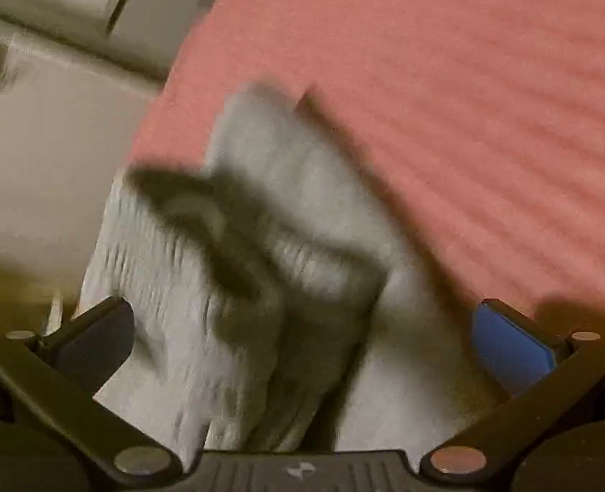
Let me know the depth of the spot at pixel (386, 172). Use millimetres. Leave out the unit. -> 215
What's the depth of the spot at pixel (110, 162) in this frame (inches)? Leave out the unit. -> 81.7
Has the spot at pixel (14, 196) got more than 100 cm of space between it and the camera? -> yes
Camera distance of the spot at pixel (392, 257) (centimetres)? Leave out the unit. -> 19.7
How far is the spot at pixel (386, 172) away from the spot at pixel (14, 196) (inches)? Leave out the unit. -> 87.8
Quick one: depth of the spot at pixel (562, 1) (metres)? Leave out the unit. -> 0.153
